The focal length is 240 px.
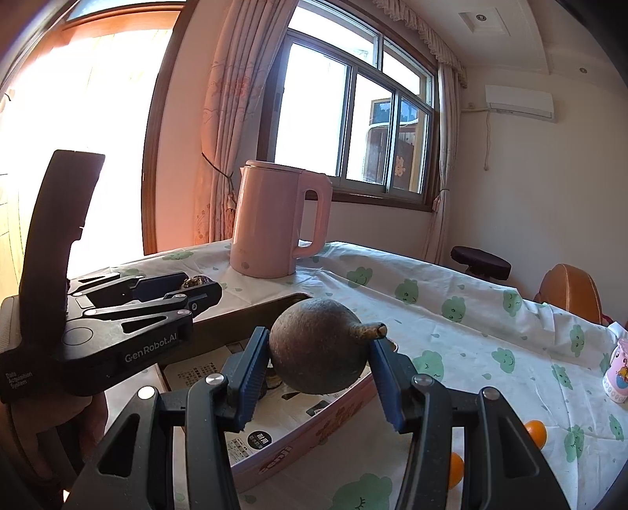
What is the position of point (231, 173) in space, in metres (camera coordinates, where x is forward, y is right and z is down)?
(0.926, -0.361, -0.411)

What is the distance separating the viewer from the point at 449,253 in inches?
87.29

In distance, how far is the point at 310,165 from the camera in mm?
1364

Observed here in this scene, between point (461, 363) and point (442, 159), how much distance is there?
225.6 centimetres

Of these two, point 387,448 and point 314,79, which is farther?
point 314,79

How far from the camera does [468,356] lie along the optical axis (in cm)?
26.7

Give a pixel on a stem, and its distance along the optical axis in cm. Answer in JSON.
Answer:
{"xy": [374, 331], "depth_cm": 9.6}

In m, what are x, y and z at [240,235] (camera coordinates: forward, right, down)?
(0.443, -0.146, -0.067)

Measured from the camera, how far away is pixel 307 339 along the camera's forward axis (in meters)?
0.10

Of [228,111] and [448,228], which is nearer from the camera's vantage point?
[228,111]

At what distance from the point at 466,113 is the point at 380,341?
2.92 meters

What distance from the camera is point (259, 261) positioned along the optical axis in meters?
0.44

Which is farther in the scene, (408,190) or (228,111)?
(408,190)

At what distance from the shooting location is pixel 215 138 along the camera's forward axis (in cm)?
83.0

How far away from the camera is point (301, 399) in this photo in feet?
0.65

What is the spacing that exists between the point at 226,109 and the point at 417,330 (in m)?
1.03

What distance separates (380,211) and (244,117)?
1201 mm

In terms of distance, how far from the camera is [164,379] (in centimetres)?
18.1
